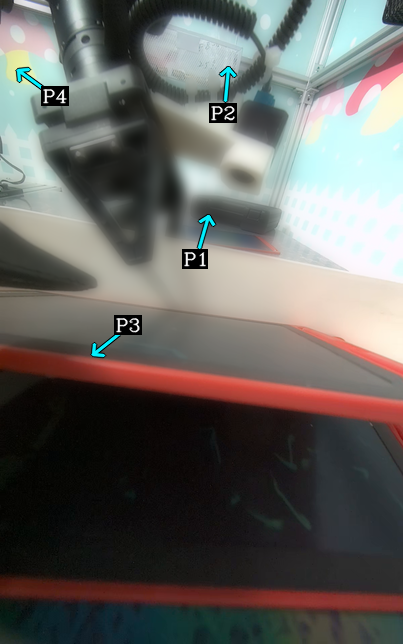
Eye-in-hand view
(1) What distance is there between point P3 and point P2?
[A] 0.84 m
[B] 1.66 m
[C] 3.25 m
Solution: [A]
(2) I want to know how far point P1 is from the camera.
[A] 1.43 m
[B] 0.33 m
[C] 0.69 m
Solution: [C]
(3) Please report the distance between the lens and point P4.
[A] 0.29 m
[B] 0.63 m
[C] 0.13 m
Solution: [B]
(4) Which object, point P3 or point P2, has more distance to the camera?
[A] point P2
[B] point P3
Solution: [A]
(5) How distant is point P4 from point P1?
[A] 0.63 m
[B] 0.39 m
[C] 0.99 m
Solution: [A]
